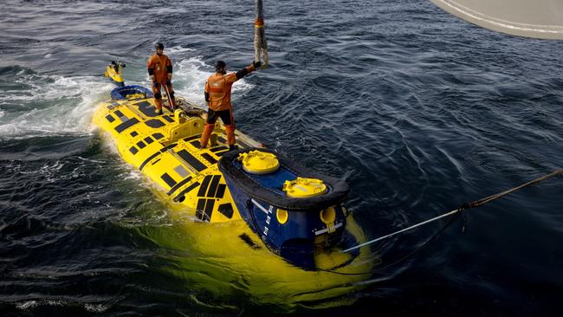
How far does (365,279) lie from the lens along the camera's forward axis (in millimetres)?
6074

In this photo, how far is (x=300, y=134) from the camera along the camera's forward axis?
11406mm

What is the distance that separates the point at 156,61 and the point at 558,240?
9.33m

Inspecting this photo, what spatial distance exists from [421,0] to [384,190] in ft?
78.3

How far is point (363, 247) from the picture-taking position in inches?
258

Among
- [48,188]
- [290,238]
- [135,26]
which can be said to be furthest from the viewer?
[135,26]

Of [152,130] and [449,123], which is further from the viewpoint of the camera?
[449,123]

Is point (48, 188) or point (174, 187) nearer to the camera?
point (174, 187)

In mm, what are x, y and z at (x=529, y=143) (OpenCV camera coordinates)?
(6716, -410, 10508)

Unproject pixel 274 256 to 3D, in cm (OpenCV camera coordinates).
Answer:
(-12, 155, 613)

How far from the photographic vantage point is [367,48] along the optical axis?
1945cm

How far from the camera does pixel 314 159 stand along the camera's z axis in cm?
1005

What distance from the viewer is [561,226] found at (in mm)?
7539

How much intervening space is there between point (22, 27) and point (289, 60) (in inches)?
699

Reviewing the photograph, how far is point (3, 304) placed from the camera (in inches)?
235

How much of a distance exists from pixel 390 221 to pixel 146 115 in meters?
6.46

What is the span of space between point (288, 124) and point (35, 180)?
691 centimetres

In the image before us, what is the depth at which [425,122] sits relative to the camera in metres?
12.0

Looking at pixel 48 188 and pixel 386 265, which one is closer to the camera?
pixel 386 265

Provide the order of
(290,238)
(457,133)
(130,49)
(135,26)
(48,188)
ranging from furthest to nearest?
(135,26) > (130,49) > (457,133) > (48,188) > (290,238)

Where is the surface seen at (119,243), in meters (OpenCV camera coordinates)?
(-3.03, 1.59, 7.24)

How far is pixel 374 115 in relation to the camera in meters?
12.7

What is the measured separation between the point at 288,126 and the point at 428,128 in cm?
419
